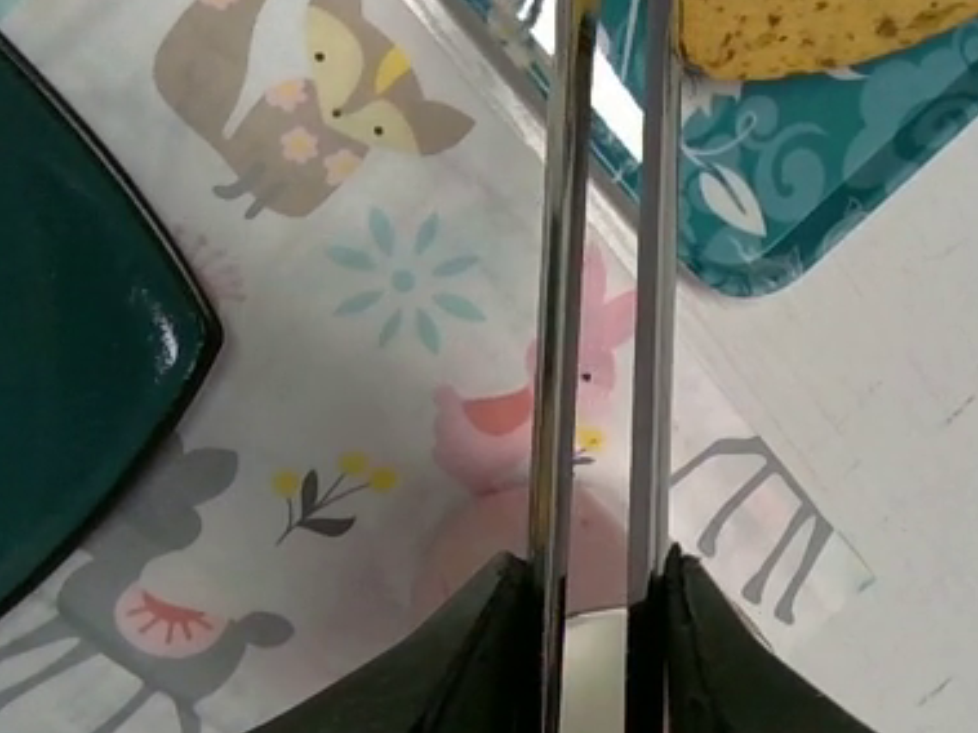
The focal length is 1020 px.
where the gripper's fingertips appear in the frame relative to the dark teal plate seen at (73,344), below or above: below
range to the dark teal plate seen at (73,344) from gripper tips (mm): 161
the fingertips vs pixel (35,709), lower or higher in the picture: higher
